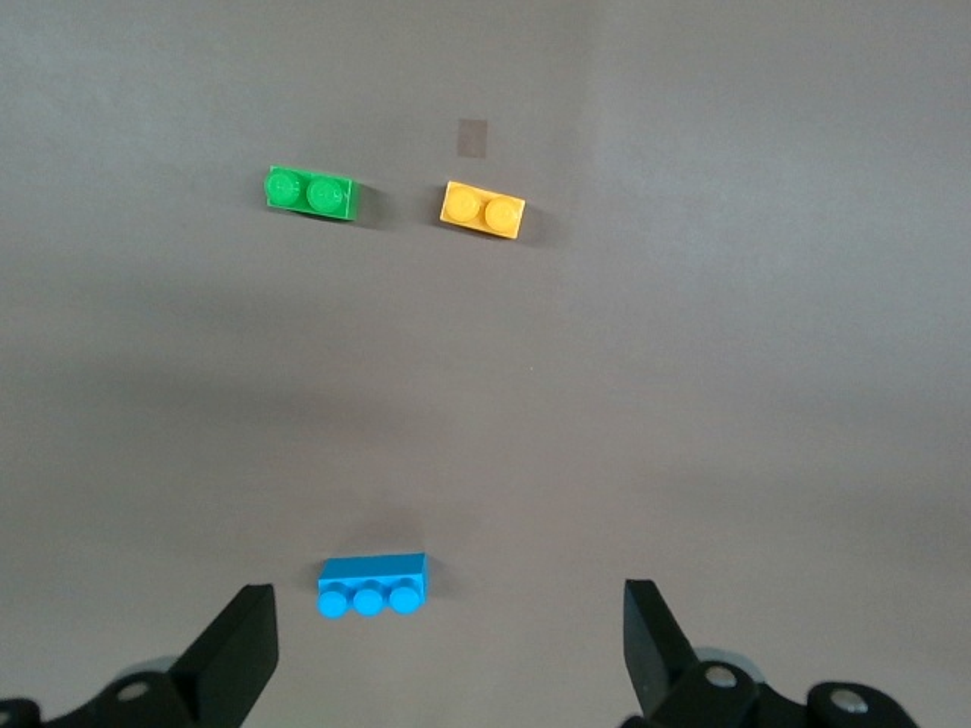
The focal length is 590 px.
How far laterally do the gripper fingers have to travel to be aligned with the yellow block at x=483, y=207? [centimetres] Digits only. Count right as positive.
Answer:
0.4
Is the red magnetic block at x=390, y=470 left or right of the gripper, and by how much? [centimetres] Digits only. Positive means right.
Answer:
no red magnetic block visible
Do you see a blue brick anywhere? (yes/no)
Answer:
yes
